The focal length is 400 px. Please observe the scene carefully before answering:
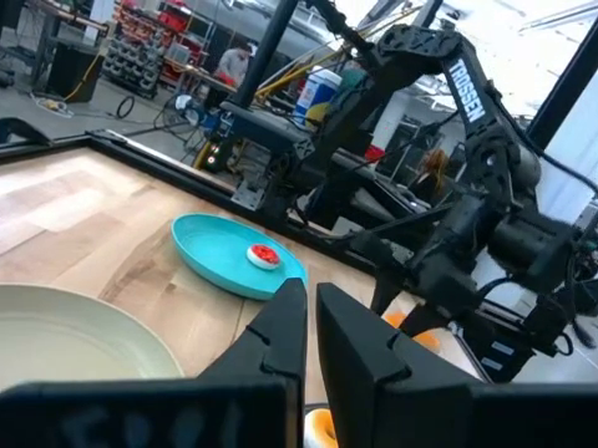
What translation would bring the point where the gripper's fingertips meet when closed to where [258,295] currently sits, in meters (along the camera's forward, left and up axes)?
(0.303, 0.047, -0.053)

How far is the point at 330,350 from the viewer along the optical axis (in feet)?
0.284

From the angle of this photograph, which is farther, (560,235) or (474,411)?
(560,235)

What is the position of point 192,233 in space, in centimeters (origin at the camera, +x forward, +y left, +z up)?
(48.7, 13.1, -1.1)

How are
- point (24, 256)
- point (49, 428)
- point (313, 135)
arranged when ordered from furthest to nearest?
point (313, 135) > point (24, 256) > point (49, 428)

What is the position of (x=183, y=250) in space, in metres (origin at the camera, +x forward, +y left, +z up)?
(0.406, 0.118, -0.027)

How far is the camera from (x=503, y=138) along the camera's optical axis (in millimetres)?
423

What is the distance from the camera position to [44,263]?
31.2cm

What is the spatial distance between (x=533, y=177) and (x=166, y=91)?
13.056ft

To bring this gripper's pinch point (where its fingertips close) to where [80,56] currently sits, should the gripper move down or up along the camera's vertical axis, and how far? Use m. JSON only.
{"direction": "up", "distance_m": 1.387}

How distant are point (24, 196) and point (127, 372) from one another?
0.229 metres

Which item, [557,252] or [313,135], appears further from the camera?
[313,135]

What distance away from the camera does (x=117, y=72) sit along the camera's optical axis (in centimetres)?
375.5

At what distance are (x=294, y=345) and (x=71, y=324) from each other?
10.30 inches

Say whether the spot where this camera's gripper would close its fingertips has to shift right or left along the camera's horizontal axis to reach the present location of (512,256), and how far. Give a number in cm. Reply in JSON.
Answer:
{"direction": "right", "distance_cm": 19.6}

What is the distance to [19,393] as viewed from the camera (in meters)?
0.034

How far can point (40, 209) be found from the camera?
0.370 m

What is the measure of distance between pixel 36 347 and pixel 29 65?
3.860 m

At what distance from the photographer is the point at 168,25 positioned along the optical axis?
355.8cm

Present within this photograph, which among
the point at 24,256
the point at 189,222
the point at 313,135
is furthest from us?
the point at 313,135

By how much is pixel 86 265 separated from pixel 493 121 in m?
0.430

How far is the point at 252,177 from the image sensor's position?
740mm

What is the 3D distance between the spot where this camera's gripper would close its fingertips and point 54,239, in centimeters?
32.0

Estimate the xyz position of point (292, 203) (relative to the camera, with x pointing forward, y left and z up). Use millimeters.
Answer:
(716, 13, 36)

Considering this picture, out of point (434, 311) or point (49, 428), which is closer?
point (49, 428)

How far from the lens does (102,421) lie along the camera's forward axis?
34mm

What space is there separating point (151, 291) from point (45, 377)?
0.389 feet
